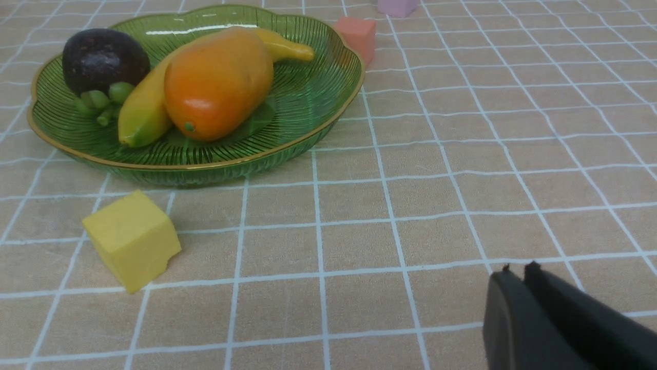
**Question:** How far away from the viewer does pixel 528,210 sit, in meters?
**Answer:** 0.304 m

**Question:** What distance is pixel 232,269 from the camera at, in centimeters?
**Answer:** 27.0 cm

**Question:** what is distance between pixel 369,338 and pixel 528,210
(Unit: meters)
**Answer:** 0.142 m

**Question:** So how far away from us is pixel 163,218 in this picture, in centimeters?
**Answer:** 25.1 cm

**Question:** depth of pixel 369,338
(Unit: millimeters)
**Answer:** 236 mm

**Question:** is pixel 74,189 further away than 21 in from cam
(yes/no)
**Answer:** no

